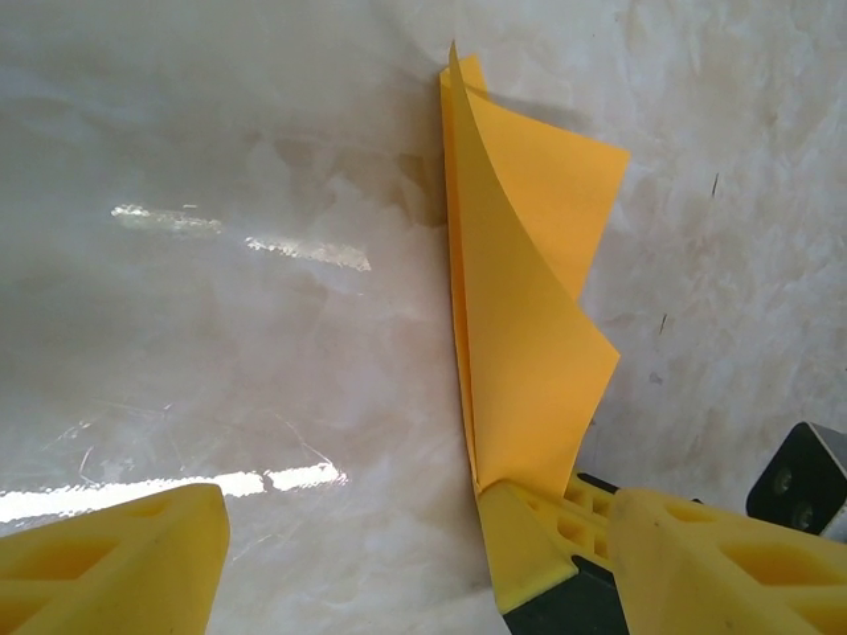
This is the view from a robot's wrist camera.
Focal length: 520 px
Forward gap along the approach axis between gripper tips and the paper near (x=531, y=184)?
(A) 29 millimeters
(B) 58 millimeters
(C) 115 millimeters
C
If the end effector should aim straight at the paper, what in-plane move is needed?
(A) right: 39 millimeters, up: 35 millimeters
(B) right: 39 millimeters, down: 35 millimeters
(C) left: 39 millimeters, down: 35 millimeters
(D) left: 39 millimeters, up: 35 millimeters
A
